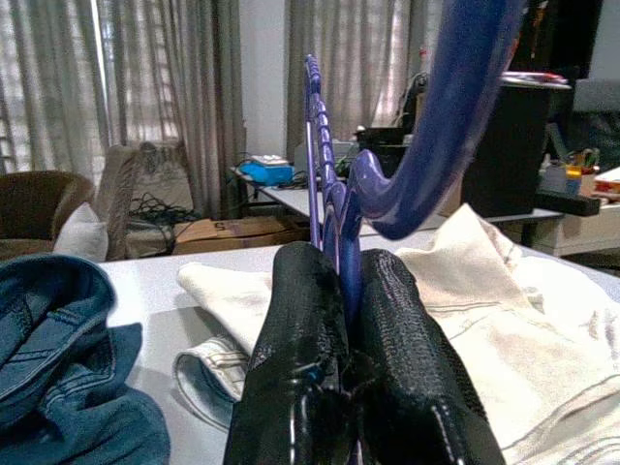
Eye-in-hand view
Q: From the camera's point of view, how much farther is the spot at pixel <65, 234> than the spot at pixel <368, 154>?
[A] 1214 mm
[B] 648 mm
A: A
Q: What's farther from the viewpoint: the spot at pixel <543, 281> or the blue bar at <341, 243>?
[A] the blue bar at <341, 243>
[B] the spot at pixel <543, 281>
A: B
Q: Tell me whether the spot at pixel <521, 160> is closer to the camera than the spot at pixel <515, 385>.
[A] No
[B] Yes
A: A
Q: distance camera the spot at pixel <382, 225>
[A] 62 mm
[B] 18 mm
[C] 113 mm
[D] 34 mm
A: A
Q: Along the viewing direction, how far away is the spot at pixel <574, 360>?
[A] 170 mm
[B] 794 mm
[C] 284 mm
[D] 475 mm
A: C
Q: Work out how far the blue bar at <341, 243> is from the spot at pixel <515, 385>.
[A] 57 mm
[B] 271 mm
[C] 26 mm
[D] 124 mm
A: B
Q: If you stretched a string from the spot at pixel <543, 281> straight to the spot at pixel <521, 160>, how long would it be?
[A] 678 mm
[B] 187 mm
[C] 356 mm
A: A
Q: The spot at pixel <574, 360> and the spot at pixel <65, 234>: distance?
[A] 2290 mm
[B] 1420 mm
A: B
